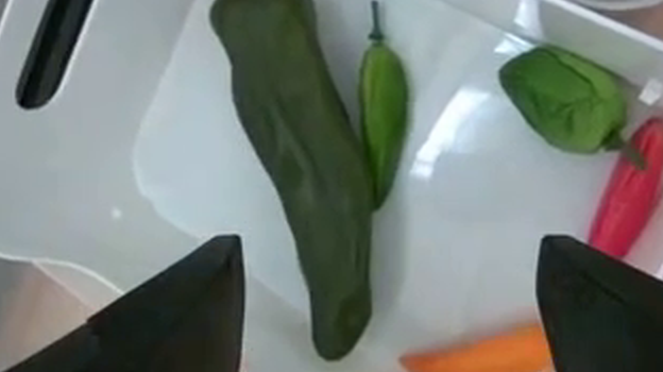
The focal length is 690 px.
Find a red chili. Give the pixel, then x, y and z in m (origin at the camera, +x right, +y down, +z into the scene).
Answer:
(627, 188), at (0.090, 0.000, 0.210)

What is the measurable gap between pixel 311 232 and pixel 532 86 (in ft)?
0.270

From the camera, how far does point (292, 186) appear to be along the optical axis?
223mm

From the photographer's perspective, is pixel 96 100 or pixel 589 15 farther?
pixel 96 100

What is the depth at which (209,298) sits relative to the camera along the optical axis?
0.282ft

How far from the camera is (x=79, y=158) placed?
251 mm

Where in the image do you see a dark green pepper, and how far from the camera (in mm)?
[296, 145], 219 mm

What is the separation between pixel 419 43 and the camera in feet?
0.768

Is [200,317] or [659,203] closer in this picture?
[200,317]

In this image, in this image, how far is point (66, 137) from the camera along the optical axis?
243mm

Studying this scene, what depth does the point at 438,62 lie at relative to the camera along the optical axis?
23.3 cm

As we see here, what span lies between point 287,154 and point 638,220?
0.359 feet

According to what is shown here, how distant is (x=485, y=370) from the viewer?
231 mm

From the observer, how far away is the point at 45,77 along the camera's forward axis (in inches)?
8.85

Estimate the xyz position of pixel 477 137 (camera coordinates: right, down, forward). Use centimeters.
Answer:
(4.9, -1.7, 23.1)

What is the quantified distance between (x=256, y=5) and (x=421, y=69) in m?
0.060

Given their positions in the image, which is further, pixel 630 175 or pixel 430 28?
pixel 430 28

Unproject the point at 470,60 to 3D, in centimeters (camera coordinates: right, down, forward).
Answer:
(4.6, -4.2, 22.9)

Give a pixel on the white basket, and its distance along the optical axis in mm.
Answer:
(45, 134), 234 mm

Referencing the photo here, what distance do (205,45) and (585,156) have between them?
144mm
